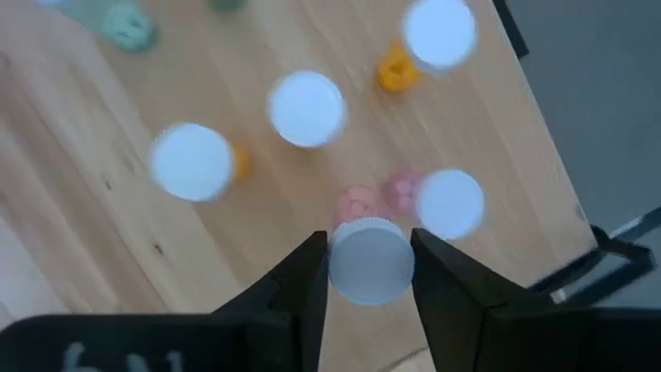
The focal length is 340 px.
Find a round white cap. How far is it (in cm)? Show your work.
Pixel: (191, 150)
Edge pixels: (151, 162), (233, 162)
Size in the image = 233 - 151 = 82 px
Actual size: about 2.8 cm
Distance from the camera = focal length * actual size / size in the image = 340 * 2.8 / 82 = 11.6 cm
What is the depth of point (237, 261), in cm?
18.1
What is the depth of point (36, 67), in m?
0.293
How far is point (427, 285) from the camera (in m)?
0.087
